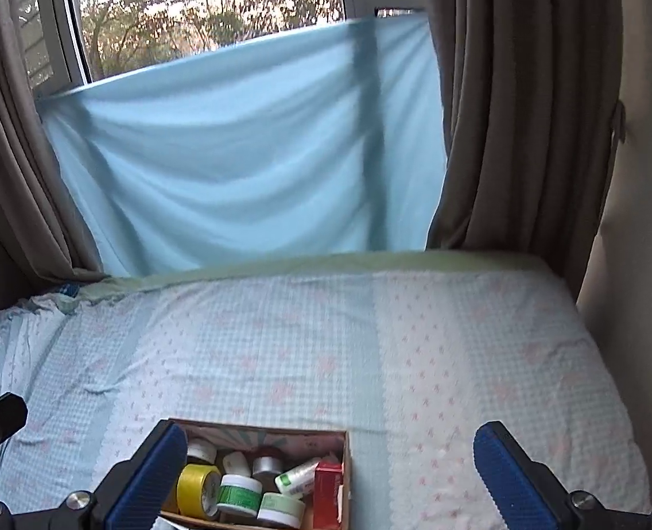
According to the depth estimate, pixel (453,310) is 29.8 inches from the camera.
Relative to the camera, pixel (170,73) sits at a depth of 33.9 inches.
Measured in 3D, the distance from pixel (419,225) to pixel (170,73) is 36.5 inches.
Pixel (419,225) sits 45.2 inches from the camera.
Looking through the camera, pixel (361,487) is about 19.2 inches away.
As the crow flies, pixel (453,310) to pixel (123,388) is 31.2 inches.
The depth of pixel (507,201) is 32.6 inches.
